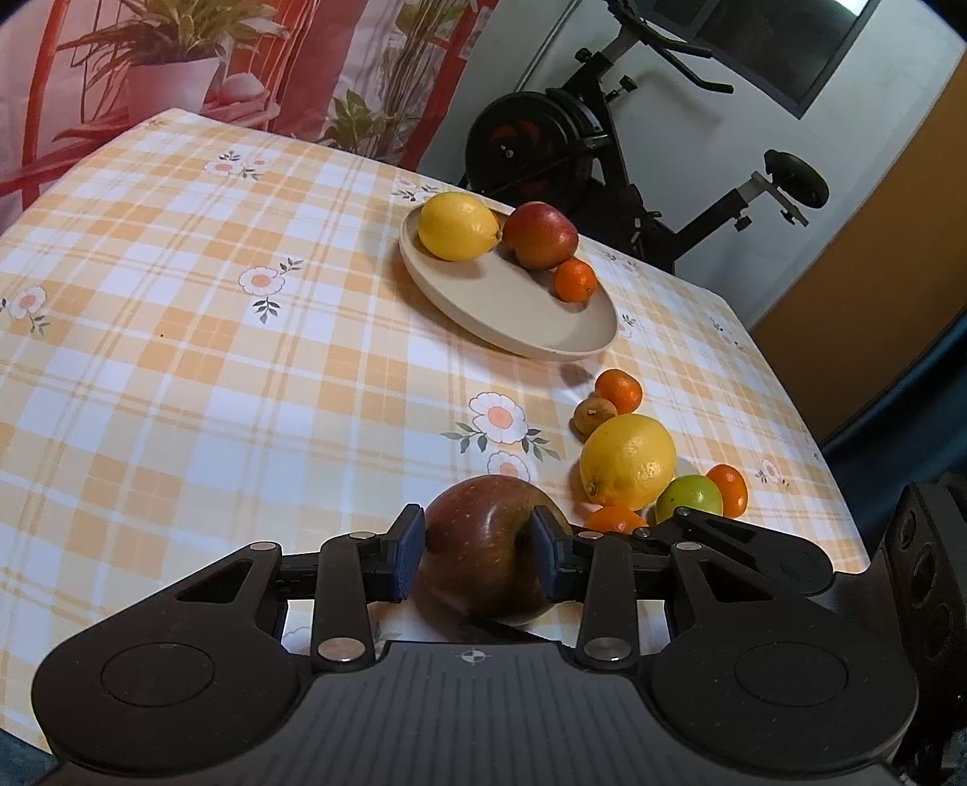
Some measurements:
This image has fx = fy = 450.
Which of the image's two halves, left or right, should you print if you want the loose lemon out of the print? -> left
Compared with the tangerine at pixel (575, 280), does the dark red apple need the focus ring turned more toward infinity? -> no
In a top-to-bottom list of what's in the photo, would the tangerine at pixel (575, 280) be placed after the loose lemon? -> no
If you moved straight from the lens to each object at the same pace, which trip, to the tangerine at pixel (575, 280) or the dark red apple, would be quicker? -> the dark red apple
